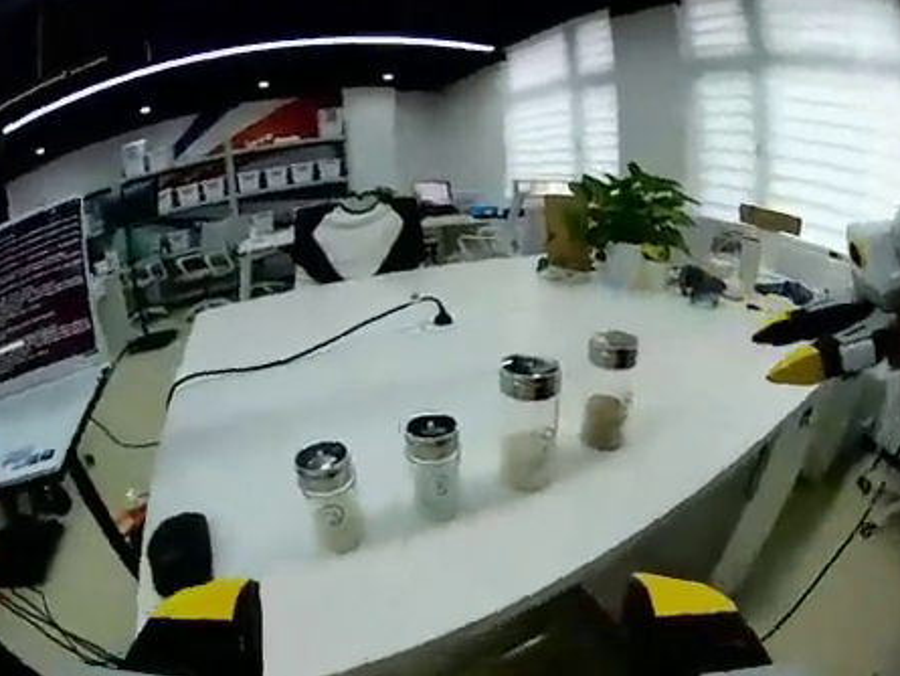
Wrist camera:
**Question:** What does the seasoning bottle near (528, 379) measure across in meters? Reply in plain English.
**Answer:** Close to 0.048 meters.

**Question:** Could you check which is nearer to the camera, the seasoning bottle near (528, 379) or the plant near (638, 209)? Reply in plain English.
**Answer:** That's the seasoning bottle.

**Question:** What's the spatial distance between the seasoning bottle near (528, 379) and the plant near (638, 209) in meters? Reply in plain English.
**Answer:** 0.956 meters

